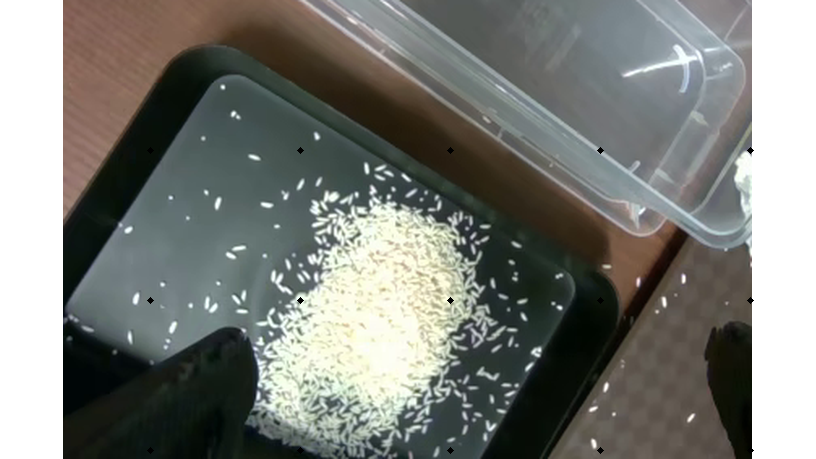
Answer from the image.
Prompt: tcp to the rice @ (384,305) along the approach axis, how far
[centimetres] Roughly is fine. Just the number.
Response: 17

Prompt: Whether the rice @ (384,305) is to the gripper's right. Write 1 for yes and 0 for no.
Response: 0

